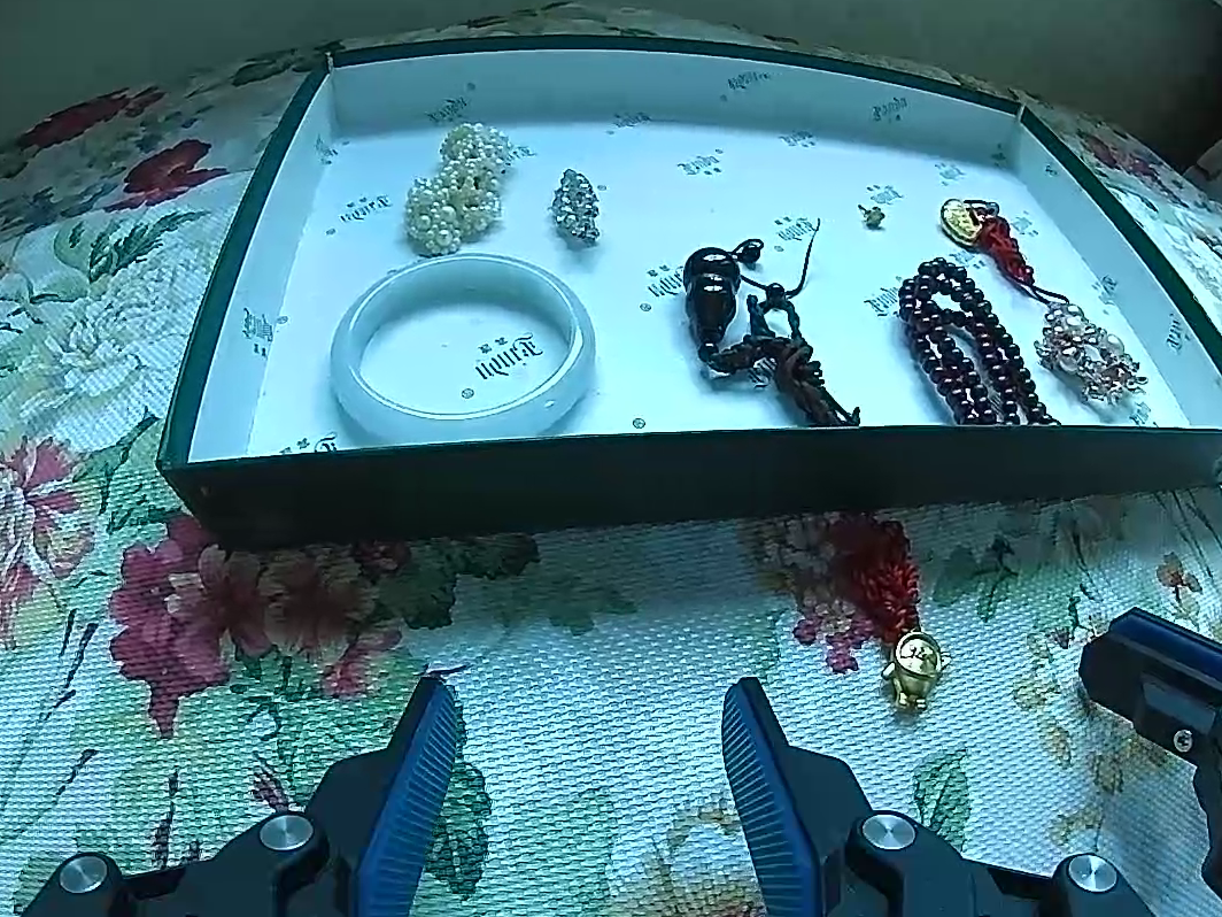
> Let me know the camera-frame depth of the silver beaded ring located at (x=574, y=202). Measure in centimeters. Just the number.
21.0
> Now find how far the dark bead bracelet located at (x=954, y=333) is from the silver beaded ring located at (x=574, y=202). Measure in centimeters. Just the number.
13.1
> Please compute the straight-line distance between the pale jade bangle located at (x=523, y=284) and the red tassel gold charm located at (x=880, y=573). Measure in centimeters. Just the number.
12.2
